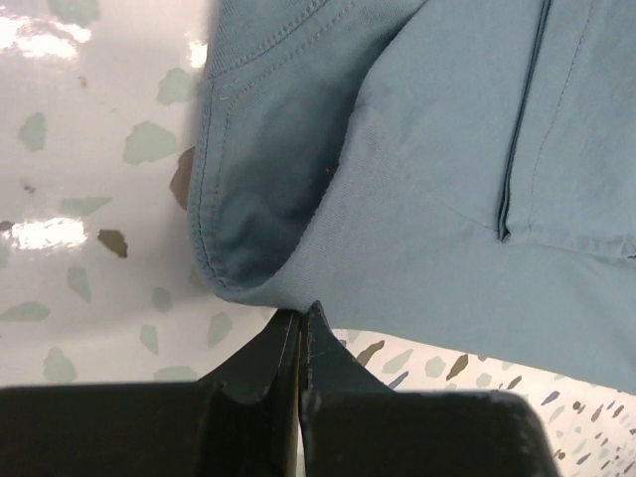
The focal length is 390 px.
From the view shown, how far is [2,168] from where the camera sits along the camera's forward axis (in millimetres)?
115

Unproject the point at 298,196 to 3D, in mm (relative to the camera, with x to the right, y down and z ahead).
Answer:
(-10, -18, 152)

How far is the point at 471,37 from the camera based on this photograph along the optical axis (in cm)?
15.8

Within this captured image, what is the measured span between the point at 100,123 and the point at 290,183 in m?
0.066

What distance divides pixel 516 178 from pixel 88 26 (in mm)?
189

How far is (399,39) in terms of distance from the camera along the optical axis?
0.144 metres

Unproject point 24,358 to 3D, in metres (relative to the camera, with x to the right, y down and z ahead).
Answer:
(-0.108, 0.042, 0.138)

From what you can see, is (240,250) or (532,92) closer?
(240,250)

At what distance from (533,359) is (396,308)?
0.139 meters

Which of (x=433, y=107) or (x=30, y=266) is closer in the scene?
(x=30, y=266)

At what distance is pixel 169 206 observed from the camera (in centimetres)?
13.8

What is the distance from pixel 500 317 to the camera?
23.0cm

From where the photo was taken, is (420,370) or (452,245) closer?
(452,245)

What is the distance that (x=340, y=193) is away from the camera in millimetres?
152

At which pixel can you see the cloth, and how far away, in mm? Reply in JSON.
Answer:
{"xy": [447, 149], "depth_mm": 175}

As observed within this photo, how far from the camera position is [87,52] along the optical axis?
0.370 feet

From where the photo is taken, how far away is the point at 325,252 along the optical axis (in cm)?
15.8

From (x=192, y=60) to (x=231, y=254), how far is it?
0.220 feet
